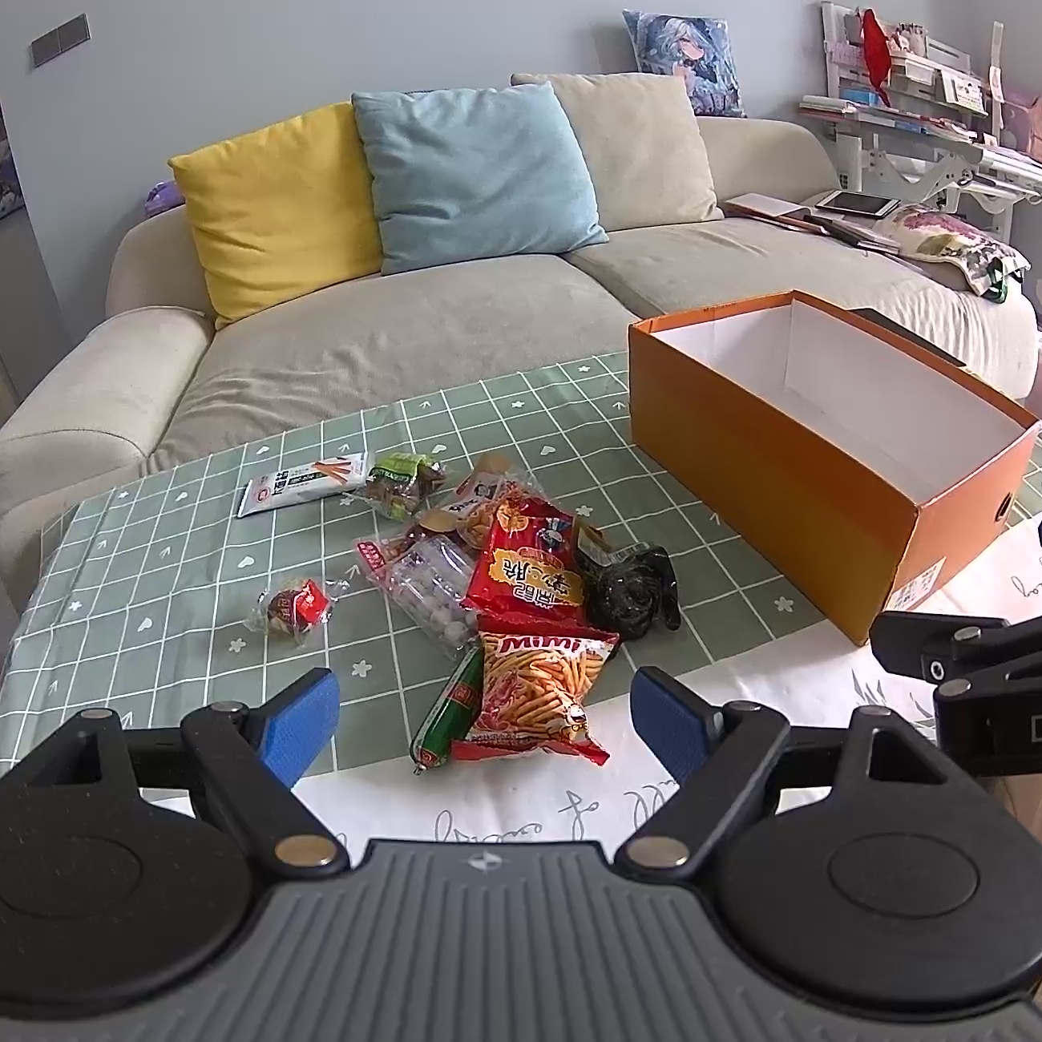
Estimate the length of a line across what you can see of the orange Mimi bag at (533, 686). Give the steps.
Physical span ≈ 6.1 cm
Opposite edges: (531, 750), (536, 635)
Apparent span = √((536 − 531)² + (750 − 635)²) = 115 px
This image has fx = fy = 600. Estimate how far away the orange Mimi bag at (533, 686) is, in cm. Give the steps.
Distance from the camera = focal length × physical span ÷ apparent span = 600 × 6.1 ÷ 115 = 31.8 cm
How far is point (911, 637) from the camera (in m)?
0.13
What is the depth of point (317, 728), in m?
0.12
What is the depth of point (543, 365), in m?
0.72
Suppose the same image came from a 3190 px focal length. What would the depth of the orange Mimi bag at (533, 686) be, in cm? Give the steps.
Distance from the camera = focal length × physical span ÷ apparent span = 3190 × 6.1 ÷ 115 = 169.2 cm
